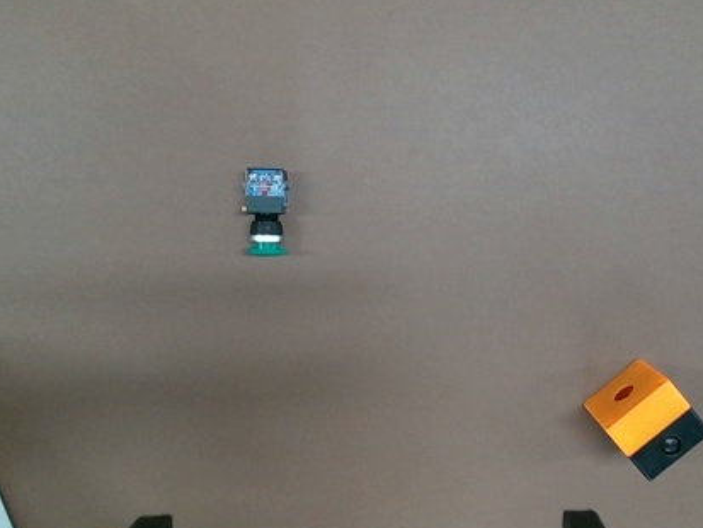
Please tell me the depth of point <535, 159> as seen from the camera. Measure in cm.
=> 60.5
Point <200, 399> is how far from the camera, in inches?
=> 25.8
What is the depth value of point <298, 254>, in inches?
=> 24.8
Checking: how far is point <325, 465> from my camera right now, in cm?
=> 65.5
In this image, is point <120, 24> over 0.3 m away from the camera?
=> yes
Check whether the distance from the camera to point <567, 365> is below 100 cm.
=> yes
